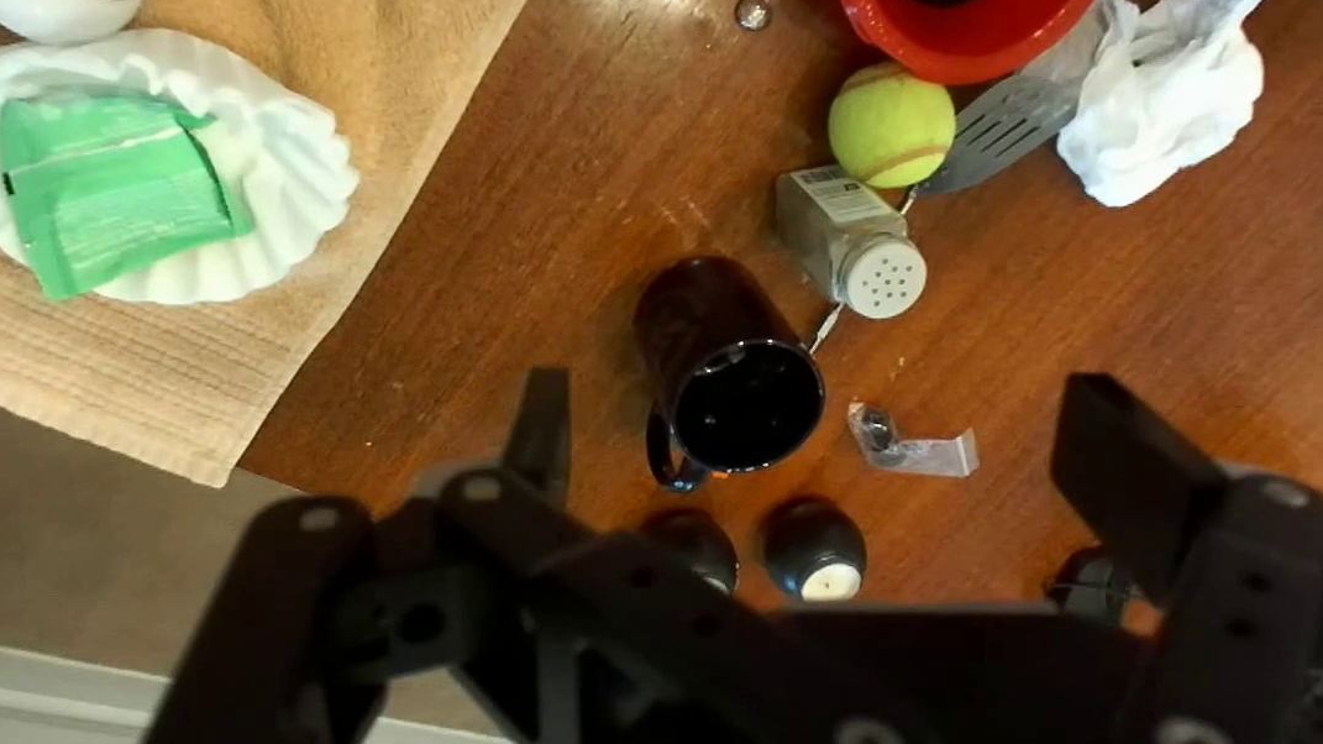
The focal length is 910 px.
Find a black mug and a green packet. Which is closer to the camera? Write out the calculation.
Black mug: at (705, 323), depth ≈ 46.3 cm
Green packet: at (119, 198), depth ≈ 40.1 cm
Comparison: 40.1 < 46.3
Closer to the camera: green packet
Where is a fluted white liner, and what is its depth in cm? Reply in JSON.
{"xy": [295, 163], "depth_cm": 42.4}
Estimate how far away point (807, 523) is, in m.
0.606
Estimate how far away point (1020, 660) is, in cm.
8.9
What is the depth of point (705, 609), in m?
0.086
